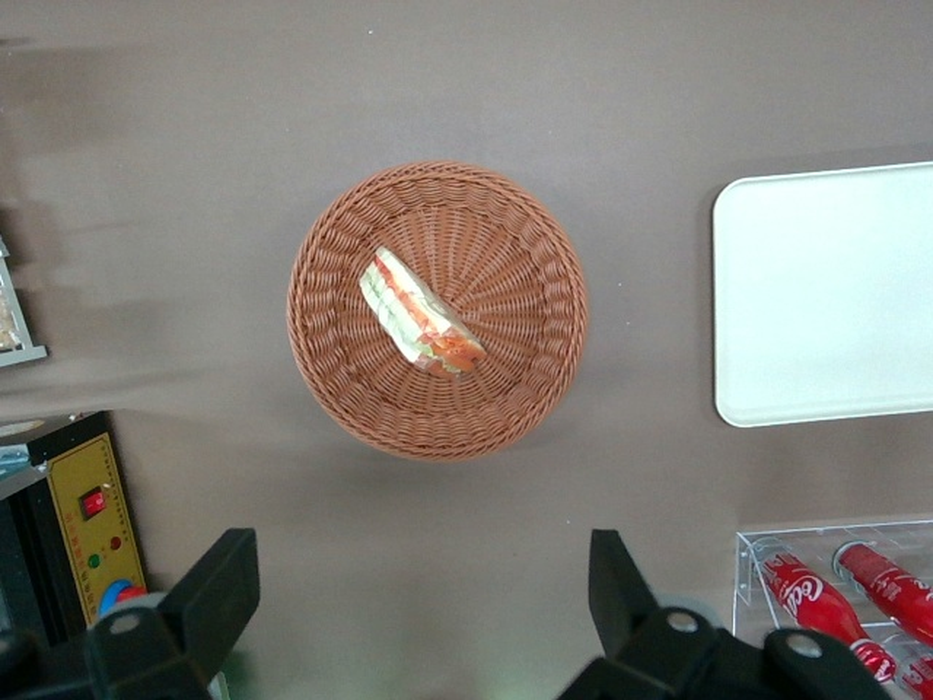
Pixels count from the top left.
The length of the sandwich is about 143 mm.
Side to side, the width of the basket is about 292 mm.
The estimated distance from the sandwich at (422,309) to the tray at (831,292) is 442 mm.
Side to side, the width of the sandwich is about 54 mm.
